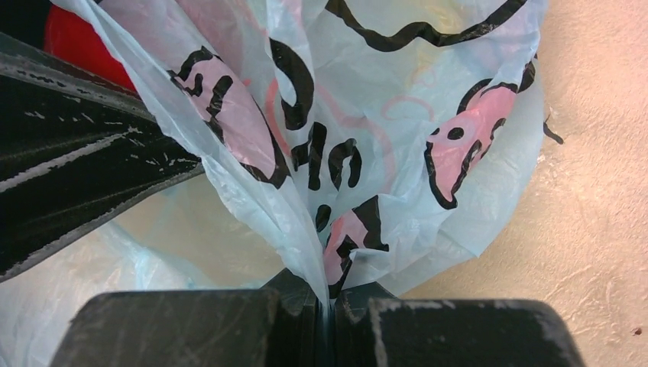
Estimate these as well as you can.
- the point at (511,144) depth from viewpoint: 15 cm
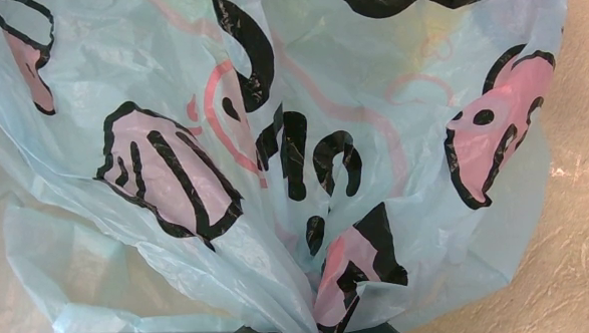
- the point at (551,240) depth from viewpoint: 16 cm
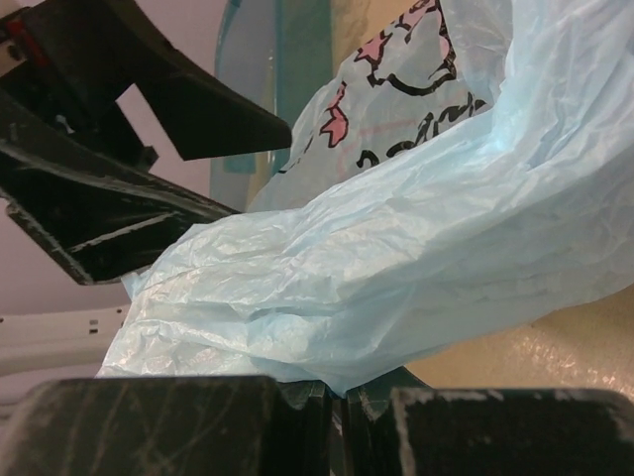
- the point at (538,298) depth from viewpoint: 10 cm
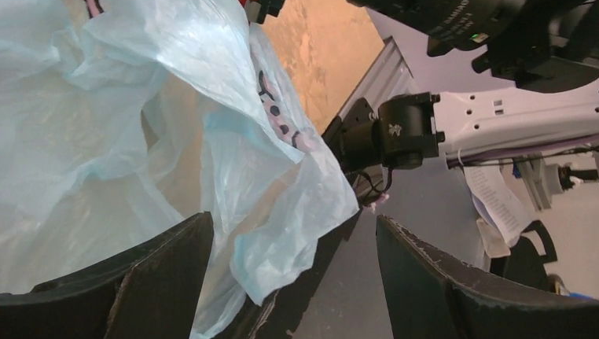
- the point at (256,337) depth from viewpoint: 36 cm
